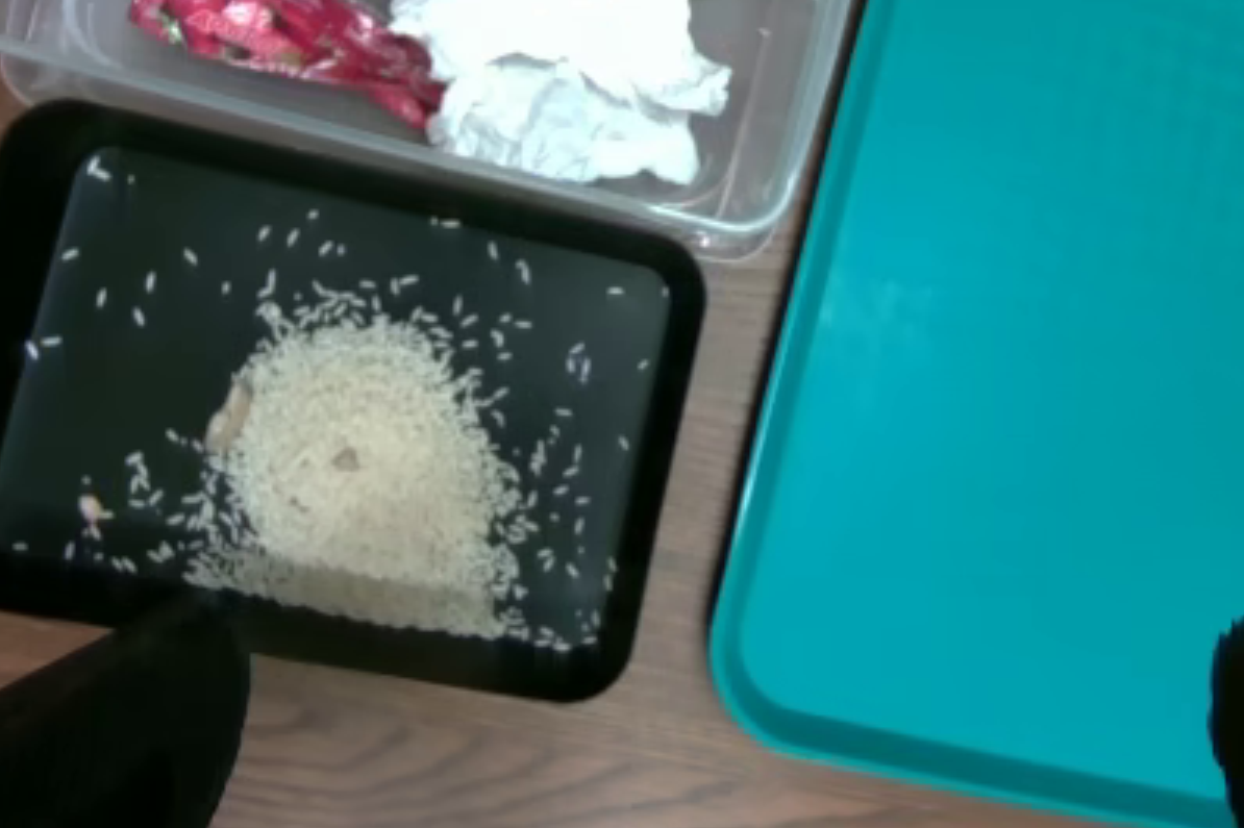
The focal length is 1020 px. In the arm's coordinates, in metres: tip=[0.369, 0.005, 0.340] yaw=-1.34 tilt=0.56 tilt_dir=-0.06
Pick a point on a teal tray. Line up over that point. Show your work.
Teal tray: at (1076, 448)
Spot straight below the gripper: (585, 435)
Error right in the picture ≈ 0.226 m
Error up in the picture ≈ -0.006 m
Picture right, in the arm's axes = (cos(yaw), sin(yaw)) = (cos(-1.34), sin(-1.34)) = (0.229, -0.973)
Picture up, in the arm's axes = (-sin(yaw), cos(yaw)) = (0.973, 0.229)
Move = error right × picture right + error up × picture up = 0.226 × (0.229, -0.973) + (-0.006) × (0.973, 0.229) = (0.046, -0.221) m
Target = tip + move = (0.369, 0.005) + (0.046, -0.221) = (0.415, -0.216) m
Length of the move = √(0.046² + (-0.221)²) = 0.226 m
Lined up already (within 0.02 m)? 0.226 ≥ 0.02, so no
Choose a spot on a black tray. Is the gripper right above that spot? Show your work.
Black tray: at (39, 414)
Spot straight below the gripper: (585, 435)
Error right in the picture ≈ -0.216 m
Error up in the picture ≈ 0.008 m
Picture right, in the arm's axes = (cos(yaw), sin(yaw)) = (cos(-1.34), sin(-1.34)) = (0.229, -0.973)
Picture up, in the arm's axes = (-sin(yaw), cos(yaw)) = (0.973, 0.229)
Move = error right × picture right + error up × picture up = -0.216 × (0.229, -0.973) + 0.008 × (0.973, 0.229) = (-0.042, 0.212) m
Target = tip + move = (0.369, 0.005) + (-0.042, 0.212) = (0.327, 0.217) m
Length of the move = √((-0.042)² + 0.212²) = 0.216 m
Lined up (within 0.02 m)? 0.216 ≥ 0.02, so no
